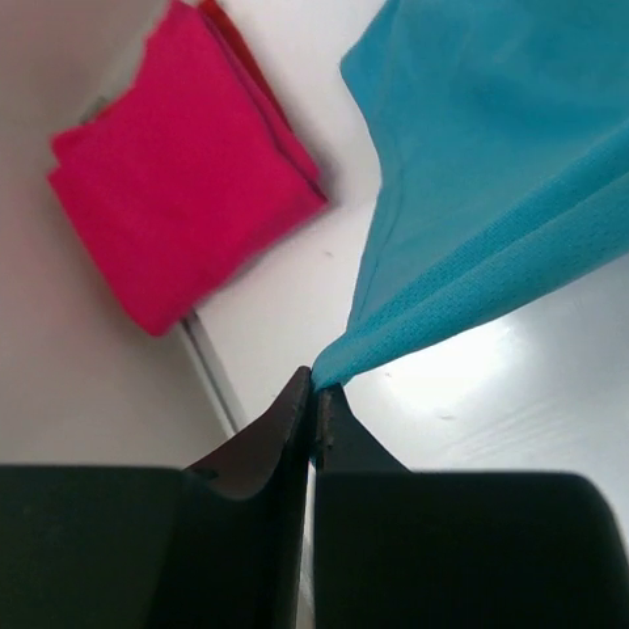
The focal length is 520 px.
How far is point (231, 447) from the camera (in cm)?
8.9
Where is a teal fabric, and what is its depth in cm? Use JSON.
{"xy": [551, 134], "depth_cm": 30.9}
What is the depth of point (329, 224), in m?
0.446
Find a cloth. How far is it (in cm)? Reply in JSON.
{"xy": [193, 176], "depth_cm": 43.7}
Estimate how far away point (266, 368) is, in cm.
48.1
